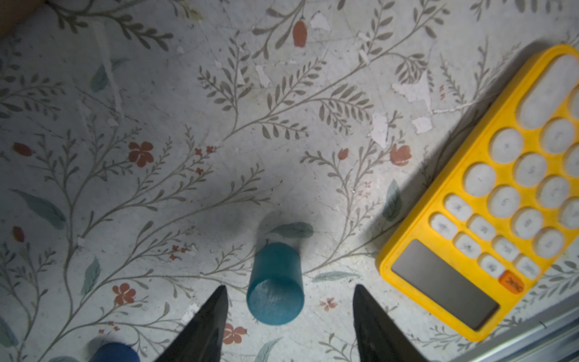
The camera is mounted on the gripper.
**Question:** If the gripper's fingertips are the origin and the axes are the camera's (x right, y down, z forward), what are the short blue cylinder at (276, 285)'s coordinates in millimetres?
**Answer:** (-6, -3, 5)

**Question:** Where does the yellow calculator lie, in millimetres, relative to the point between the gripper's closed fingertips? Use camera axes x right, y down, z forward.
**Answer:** (110, -29, 16)

